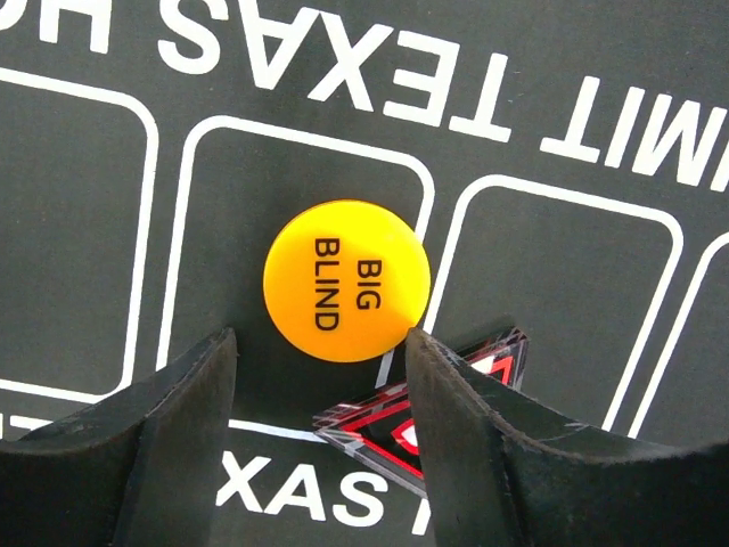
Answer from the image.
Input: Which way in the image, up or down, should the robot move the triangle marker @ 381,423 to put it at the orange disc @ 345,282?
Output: Up
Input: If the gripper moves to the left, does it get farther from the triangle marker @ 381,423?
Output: Yes
